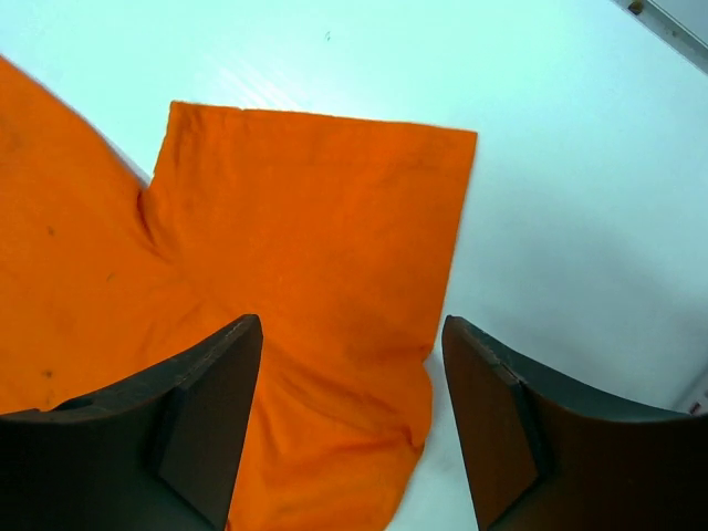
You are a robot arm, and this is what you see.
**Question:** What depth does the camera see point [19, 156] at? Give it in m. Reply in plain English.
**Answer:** In this image, the depth of point [19, 156] is roughly 0.249 meters.

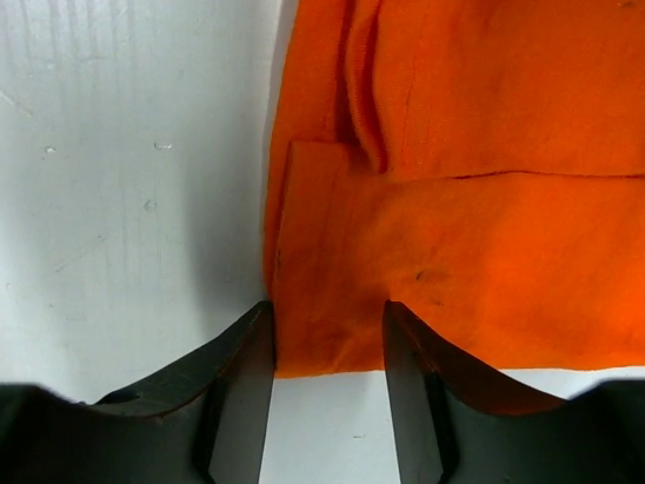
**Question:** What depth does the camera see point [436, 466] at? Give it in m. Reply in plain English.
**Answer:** In this image, the depth of point [436, 466] is roughly 0.068 meters.

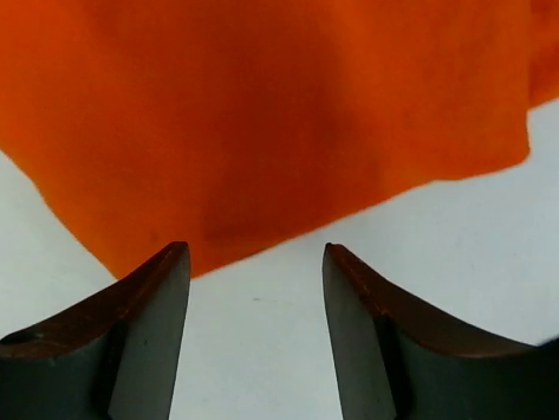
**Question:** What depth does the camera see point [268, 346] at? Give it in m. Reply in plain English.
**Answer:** In this image, the depth of point [268, 346] is roughly 0.277 meters.

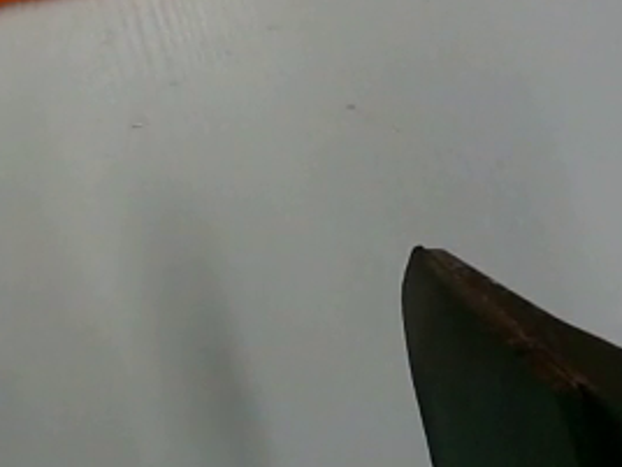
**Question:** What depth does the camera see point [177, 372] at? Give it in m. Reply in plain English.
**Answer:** In this image, the depth of point [177, 372] is roughly 0.290 meters.

